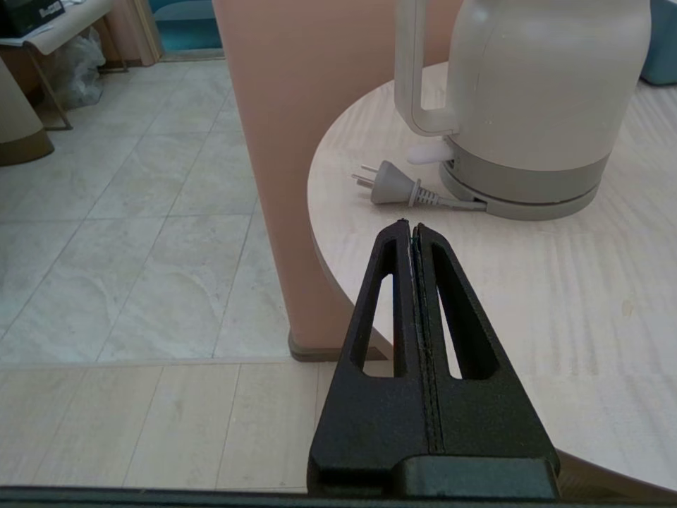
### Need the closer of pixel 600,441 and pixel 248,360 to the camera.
pixel 600,441

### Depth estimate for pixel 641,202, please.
388 millimetres

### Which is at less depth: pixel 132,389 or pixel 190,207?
pixel 132,389

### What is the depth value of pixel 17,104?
1919 millimetres

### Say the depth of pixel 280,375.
1188 millimetres

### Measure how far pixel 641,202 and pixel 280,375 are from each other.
969 millimetres

